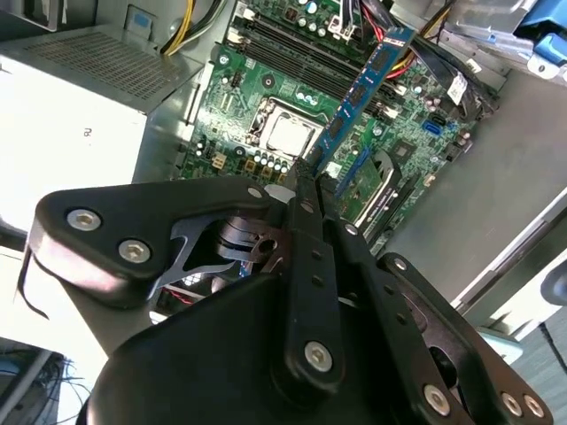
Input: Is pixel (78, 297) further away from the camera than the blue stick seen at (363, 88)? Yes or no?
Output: No.
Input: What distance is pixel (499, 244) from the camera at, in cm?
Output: About 24.5 cm.
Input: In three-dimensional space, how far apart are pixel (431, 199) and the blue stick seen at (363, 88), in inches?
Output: About 9.3 in.
